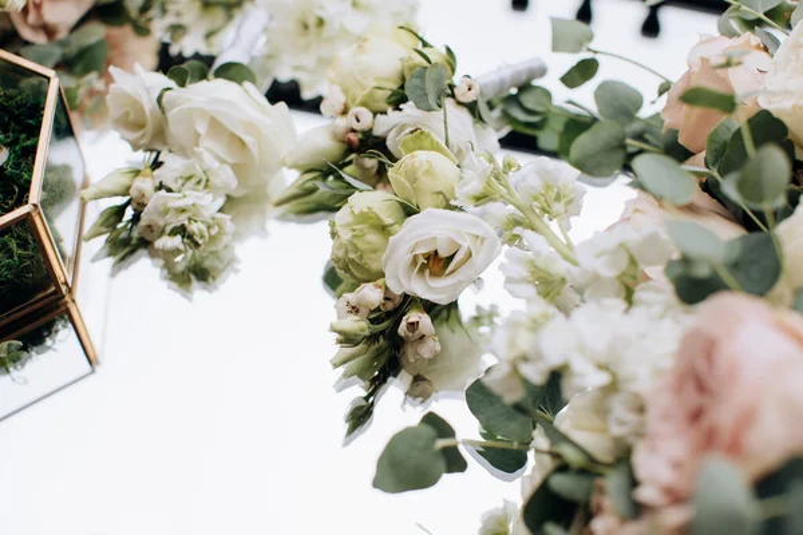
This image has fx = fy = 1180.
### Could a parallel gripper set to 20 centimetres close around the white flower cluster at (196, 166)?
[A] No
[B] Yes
B

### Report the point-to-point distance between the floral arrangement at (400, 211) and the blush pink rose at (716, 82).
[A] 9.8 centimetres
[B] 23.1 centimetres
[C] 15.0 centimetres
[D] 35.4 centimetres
C

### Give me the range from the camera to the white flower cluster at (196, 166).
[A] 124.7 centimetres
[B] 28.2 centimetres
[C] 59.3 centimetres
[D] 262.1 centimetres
C

